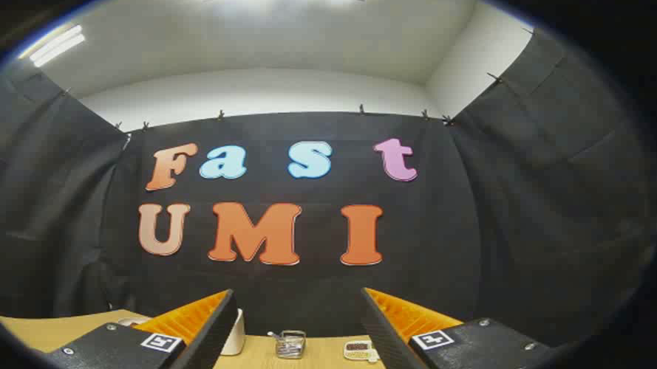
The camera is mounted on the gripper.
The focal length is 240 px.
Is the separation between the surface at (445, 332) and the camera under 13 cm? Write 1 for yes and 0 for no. 1
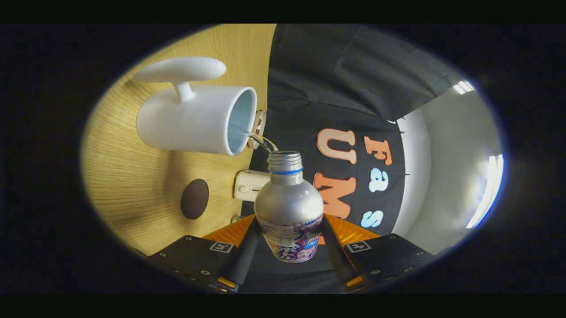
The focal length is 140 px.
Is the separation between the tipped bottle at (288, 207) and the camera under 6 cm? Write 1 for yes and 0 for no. 0
